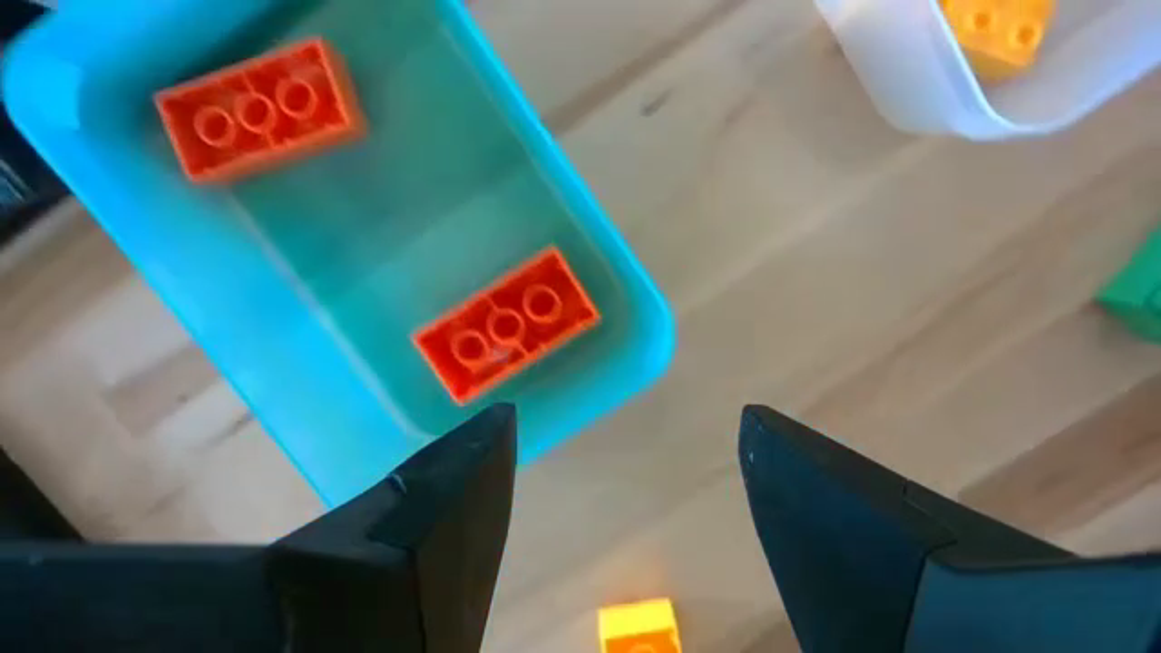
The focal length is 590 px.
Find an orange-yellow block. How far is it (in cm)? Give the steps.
Pixel: (639, 624)
Endpoints: (599, 625), (675, 625)
Span in pixels = 675 - 599 = 76 px
Actual span ≈ 3.3 cm
Distance = focal length * actual span / span in pixels = 590 * 3.3 / 76 = 25.6 cm
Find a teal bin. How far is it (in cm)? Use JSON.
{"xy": [303, 262], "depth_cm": 24.0}
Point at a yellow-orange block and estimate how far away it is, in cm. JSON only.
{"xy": [998, 26], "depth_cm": 20.2}
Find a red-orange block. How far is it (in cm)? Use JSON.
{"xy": [267, 109], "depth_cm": 21.4}
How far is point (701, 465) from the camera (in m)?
0.254
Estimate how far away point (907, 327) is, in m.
0.243
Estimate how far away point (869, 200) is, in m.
0.234
